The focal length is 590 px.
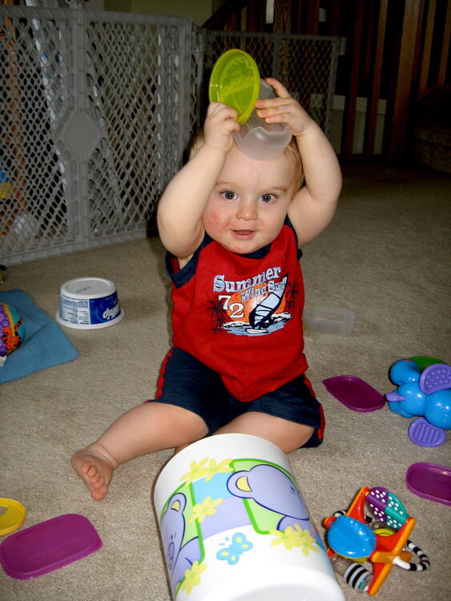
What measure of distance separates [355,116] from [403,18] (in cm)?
54

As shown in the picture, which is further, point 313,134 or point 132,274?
point 132,274

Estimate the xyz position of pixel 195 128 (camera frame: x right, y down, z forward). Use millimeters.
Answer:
(-101, -572, 1970)

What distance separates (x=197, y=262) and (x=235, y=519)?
437mm

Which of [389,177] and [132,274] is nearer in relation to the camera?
[132,274]

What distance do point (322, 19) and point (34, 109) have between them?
2.53 meters

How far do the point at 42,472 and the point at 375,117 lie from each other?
2934mm

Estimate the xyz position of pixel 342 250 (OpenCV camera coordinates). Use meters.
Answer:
(0.36, -0.15, 1.81)

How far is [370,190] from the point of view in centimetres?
256

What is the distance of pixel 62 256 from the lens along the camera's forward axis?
1652 mm

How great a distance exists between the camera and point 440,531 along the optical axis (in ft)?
2.55

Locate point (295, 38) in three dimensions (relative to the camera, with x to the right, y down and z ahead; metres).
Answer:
(0.29, -1.08, 2.45)

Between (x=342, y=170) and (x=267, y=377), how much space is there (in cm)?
217

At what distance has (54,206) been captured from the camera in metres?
1.76

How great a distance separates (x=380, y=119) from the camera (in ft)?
11.2

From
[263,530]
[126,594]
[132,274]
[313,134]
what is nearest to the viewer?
[263,530]

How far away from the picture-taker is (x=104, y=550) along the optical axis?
731 mm

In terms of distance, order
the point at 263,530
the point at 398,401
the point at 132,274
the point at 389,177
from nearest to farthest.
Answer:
the point at 263,530 → the point at 398,401 → the point at 132,274 → the point at 389,177

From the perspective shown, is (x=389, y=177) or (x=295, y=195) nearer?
(x=295, y=195)

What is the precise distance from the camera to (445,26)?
3172mm

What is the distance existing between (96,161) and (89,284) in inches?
19.4

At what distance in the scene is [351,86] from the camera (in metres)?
3.25

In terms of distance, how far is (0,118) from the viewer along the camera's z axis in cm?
147
